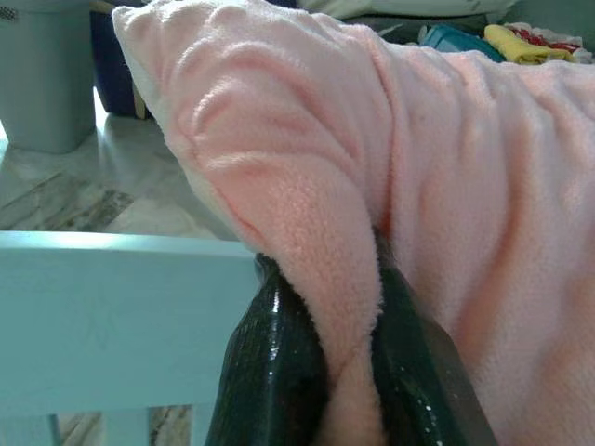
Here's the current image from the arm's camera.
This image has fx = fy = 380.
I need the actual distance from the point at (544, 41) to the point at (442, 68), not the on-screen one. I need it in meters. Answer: 1.135 meters
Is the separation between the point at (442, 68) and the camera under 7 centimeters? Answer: nope
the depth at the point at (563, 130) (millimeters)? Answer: 129 millimeters
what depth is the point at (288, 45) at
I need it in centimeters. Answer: 10.1 centimeters
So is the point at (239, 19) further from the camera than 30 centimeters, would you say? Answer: nope
